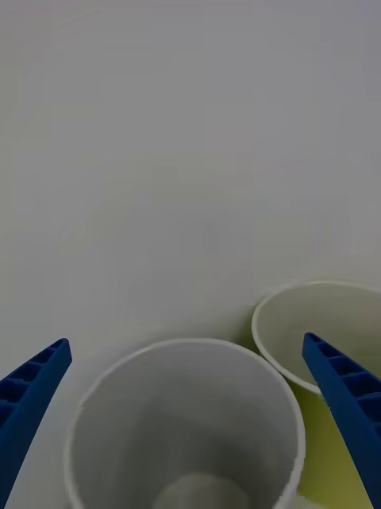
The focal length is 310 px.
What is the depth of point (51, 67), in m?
0.272
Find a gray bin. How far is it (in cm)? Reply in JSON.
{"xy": [182, 414], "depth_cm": 38.2}
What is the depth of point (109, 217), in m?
0.324
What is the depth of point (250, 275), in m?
0.415
